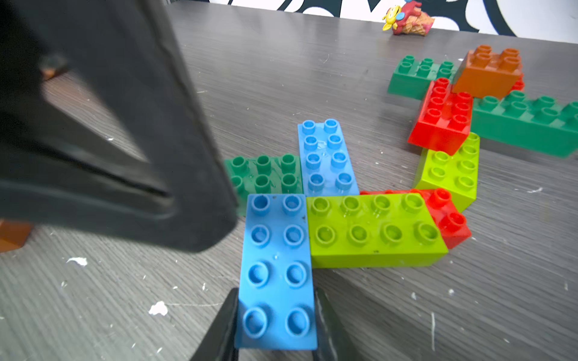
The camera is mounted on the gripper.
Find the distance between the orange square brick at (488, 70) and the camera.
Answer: The orange square brick at (488, 70) sits about 15.4 centimetres away.
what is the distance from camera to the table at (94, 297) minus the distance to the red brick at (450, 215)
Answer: It's 2.1 centimetres deeper.
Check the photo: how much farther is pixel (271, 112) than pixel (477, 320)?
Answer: Just about 12.6 centimetres.
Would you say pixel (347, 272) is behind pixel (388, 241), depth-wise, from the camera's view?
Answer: yes
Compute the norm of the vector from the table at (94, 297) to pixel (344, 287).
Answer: 15.7 centimetres
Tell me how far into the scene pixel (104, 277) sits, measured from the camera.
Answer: Estimated at 13.6 centimetres.
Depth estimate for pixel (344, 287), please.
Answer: The depth is 12.0 centimetres.
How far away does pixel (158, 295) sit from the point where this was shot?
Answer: It's roughly 12.7 centimetres from the lens.
